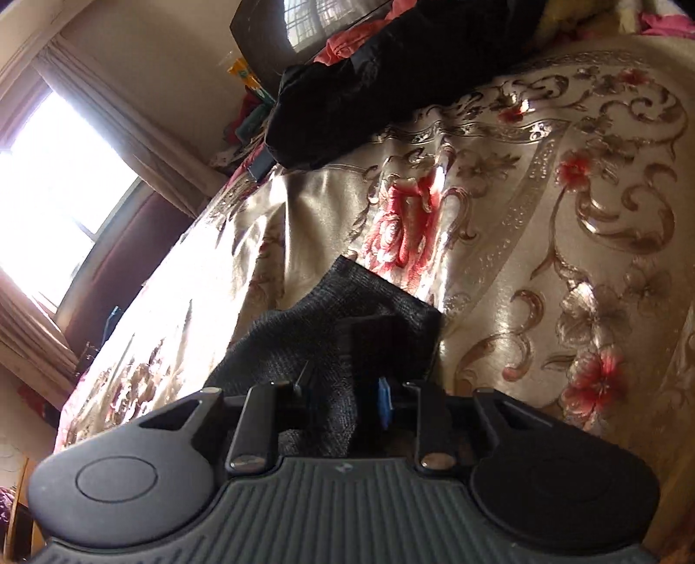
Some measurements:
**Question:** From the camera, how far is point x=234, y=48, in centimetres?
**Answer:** 134 centimeters

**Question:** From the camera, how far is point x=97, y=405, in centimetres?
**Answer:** 61 centimeters

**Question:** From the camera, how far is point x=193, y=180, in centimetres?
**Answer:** 184 centimeters

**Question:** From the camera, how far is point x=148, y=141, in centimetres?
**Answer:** 166 centimeters

